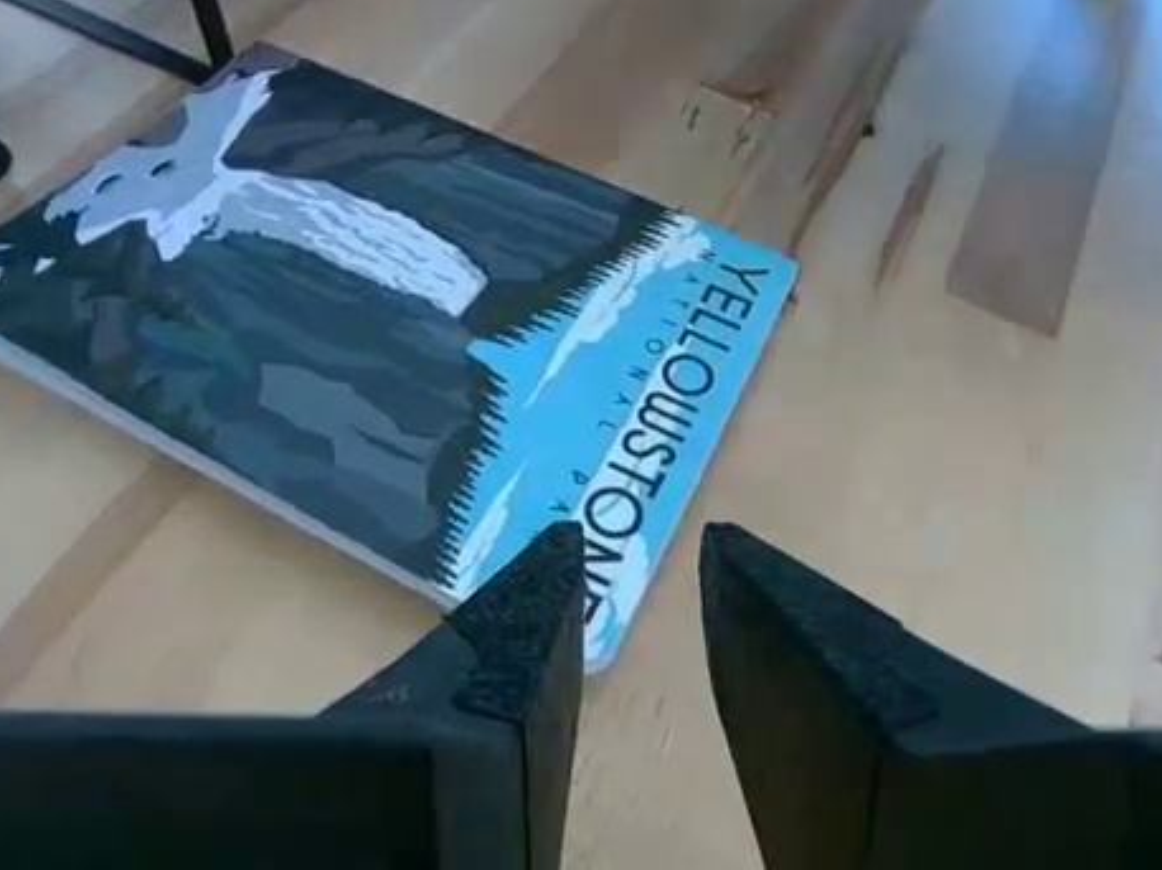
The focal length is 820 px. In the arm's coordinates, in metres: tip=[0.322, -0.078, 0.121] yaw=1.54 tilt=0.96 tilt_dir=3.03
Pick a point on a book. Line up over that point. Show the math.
Book: pixel (404, 325)
Going straight down, the gripper lands at: (535, 761)
Offset right in the image ≈ -0.041 m
Offset up in the image ≈ 0.112 m
Image right, in the arm's axes = (cos(yaw), sin(yaw)) = (cos(1.54), sin(1.54)) = (0.031, 1.000)
Image up, in the arm's axes = (-sin(yaw), cos(yaw)) = (-1.000, 0.031)
Move = offset right × image right + offset up × image up = -0.041 × (0.031, 1.000) + 0.112 × (-1.000, 0.031) = (-0.113, -0.038) m
Target = tip + move = (0.322, -0.078) + (-0.113, -0.038) = (0.209, -0.116) m
Length of the move = √((-0.113)² + (-0.038)²) = 0.119 m
Lined up before the move (within 0.02 m)? 0.119 ≥ 0.02, so no
